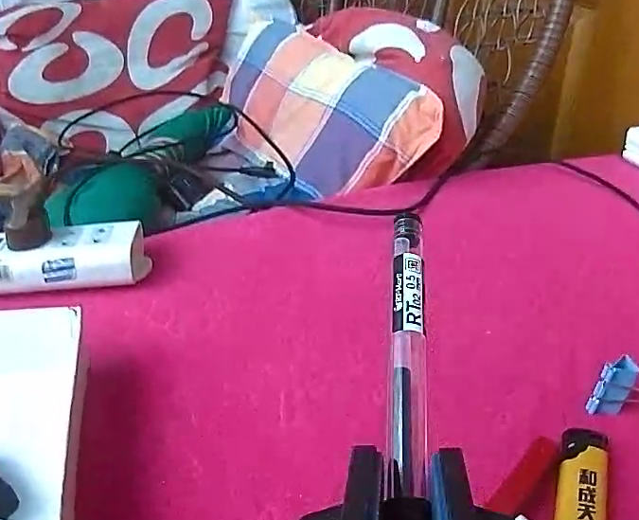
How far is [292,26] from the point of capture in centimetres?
68.2

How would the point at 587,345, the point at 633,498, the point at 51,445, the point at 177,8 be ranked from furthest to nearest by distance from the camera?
the point at 177,8 → the point at 587,345 → the point at 51,445 → the point at 633,498

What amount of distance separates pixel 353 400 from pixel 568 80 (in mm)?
616

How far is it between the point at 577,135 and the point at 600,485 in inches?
24.11

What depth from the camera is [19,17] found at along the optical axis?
693 mm

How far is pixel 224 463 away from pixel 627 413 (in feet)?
0.713

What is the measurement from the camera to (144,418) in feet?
0.936

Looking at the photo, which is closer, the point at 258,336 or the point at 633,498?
the point at 633,498

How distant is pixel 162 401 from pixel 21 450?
8.2 centimetres

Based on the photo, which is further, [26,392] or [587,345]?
[587,345]

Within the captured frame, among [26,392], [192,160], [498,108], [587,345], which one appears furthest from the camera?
[192,160]

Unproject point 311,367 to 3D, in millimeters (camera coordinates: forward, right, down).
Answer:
(319, -5, 59)

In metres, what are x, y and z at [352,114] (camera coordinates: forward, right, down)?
(0.536, 0.029, -0.137)

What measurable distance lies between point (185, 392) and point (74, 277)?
128 mm

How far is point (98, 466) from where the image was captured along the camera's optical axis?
257 mm

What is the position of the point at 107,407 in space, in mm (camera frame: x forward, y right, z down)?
(291, -115, 75)

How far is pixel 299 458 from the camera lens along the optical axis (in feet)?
0.869

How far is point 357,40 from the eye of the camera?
0.578m

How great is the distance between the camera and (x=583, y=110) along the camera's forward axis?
707 millimetres

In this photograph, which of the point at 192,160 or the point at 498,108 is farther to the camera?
the point at 192,160

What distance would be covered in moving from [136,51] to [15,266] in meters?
0.505

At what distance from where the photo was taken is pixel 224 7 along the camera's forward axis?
0.820m

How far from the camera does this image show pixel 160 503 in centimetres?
24.1
